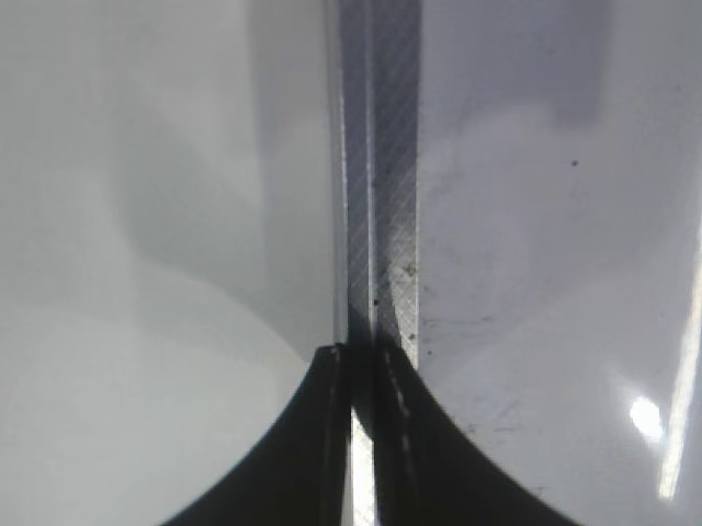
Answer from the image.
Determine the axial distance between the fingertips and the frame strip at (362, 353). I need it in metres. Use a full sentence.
For the fingertips to be even with the frame strip at (362, 353), the arm must advance 0.008 metres.
